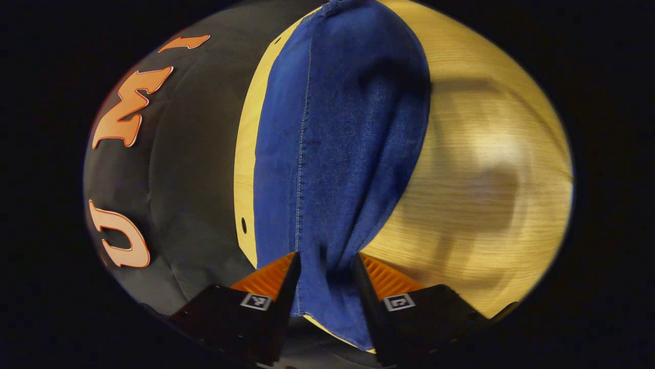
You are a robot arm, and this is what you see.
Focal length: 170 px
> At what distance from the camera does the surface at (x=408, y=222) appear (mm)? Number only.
112
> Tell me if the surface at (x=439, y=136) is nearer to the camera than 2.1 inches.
No
